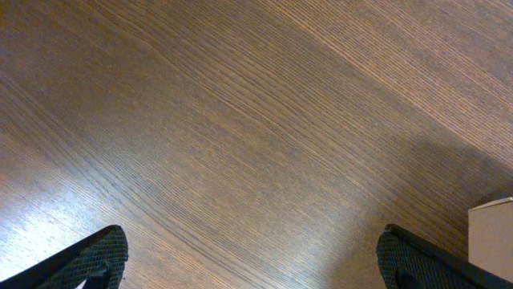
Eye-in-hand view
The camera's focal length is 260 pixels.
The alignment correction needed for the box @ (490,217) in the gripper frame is 8.6 inches to the right and 3.7 inches down.
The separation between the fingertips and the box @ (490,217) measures 10.4 inches.
